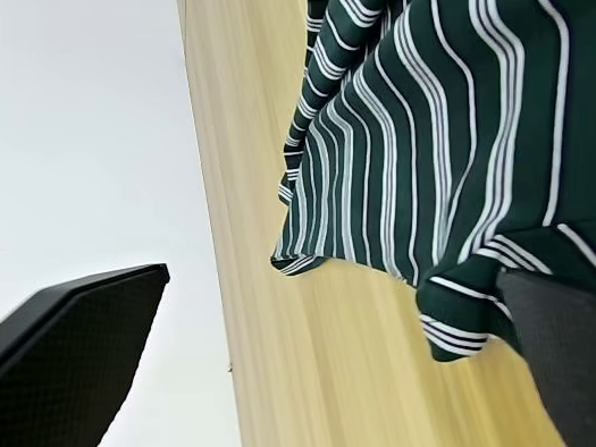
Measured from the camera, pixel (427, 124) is 15.9 cm away.
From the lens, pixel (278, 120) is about 34.5 cm away.
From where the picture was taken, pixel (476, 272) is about 12.0 cm away.
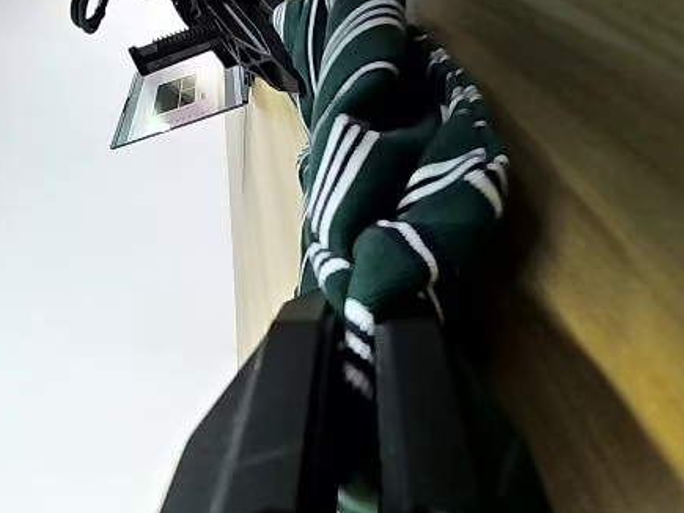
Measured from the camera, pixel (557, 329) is 10.4 cm away.
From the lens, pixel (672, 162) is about 8.2 cm away.
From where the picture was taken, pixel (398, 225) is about 8.4 cm away.
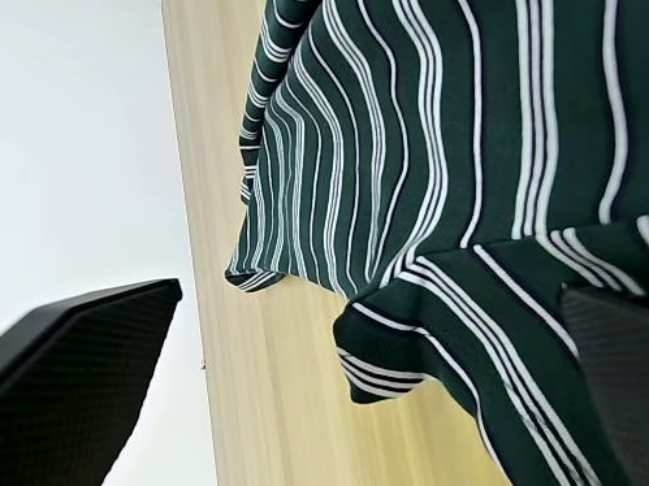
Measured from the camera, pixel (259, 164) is 32.4 cm away.
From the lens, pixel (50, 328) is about 6.1 cm away.
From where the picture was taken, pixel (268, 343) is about 35.7 cm away.
